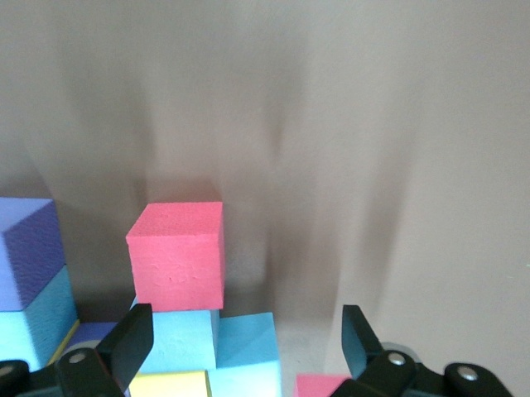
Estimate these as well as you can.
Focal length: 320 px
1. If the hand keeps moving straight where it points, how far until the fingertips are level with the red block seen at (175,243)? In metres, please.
Approximately 0.050m
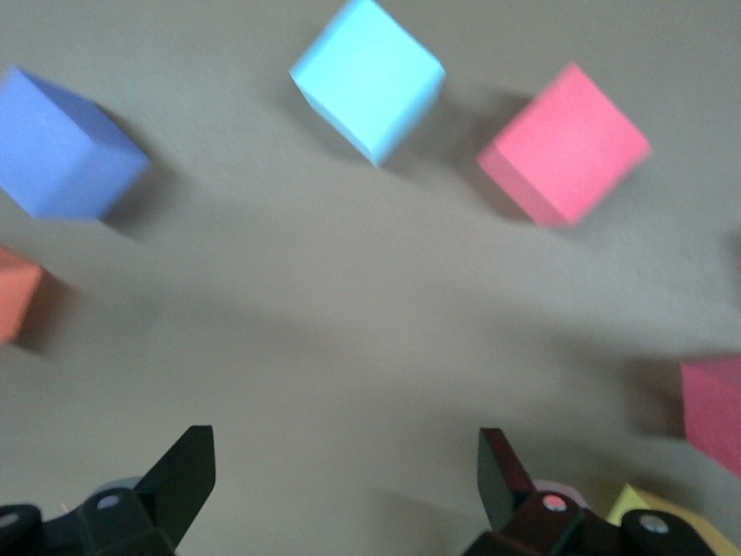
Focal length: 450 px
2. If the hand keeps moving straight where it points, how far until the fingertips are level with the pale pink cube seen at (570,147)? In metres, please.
Approximately 0.090m
